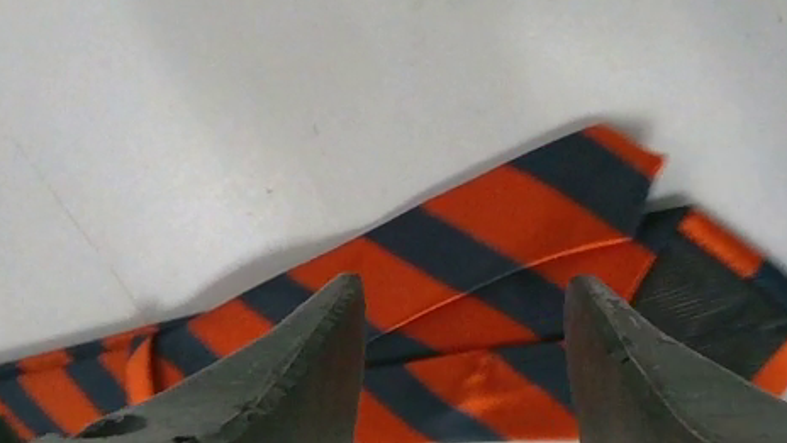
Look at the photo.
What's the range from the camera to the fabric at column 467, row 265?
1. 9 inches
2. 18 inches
1
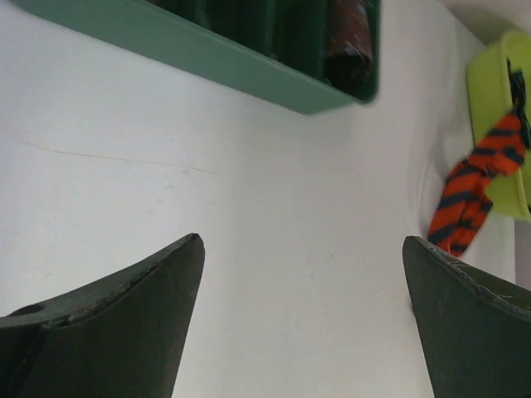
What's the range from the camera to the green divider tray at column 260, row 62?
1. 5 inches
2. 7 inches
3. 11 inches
3
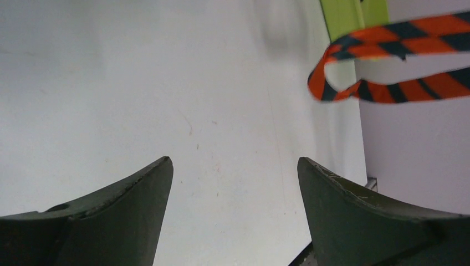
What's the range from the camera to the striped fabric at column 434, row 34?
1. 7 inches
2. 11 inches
2
